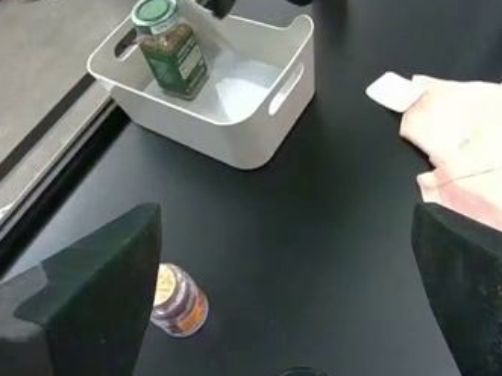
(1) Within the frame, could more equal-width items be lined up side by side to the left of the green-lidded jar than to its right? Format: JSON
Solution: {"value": "no"}
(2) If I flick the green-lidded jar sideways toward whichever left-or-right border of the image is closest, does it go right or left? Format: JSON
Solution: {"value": "left"}
